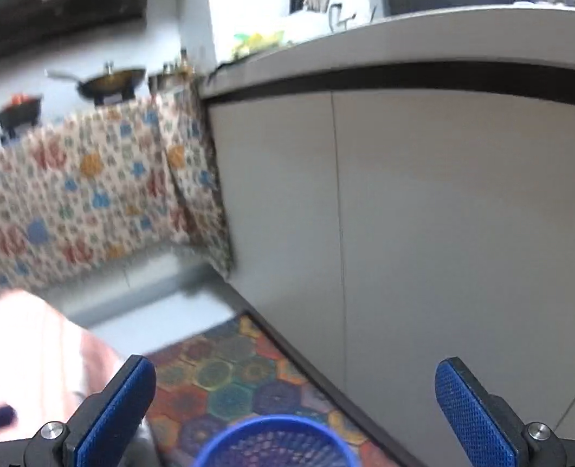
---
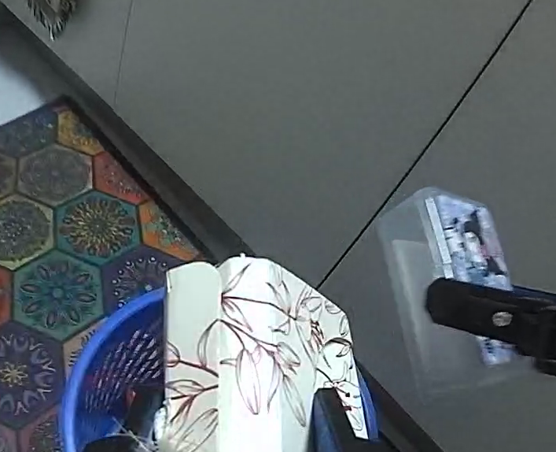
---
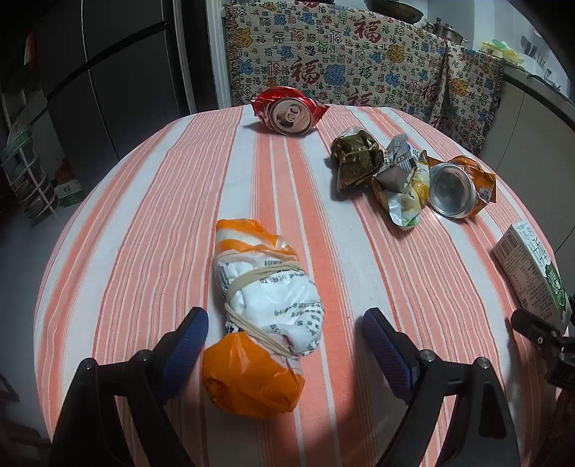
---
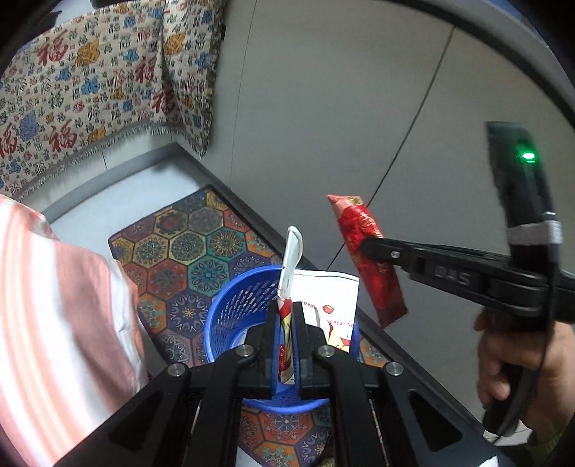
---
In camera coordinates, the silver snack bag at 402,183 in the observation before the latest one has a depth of 14.2cm.
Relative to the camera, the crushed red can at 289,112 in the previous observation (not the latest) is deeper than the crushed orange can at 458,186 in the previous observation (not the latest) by 8.2cm.
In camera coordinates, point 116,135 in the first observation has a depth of 102.1cm.
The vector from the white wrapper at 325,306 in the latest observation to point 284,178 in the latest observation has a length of 41.0cm.
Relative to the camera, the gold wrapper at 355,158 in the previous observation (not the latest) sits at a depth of 16.7cm.
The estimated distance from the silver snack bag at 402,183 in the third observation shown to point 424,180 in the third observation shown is 3.0cm.
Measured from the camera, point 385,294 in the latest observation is 15.8cm away.
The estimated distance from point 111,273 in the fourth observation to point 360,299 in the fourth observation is 51.9cm.
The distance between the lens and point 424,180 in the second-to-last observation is 14.8cm.
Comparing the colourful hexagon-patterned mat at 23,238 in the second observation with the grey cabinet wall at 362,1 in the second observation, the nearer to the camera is the grey cabinet wall.
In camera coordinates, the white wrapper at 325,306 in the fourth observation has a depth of 14.3cm.
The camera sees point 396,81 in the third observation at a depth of 65.6cm.
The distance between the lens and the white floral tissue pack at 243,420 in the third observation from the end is 9.4cm.
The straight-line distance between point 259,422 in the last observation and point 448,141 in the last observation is 66.9cm.
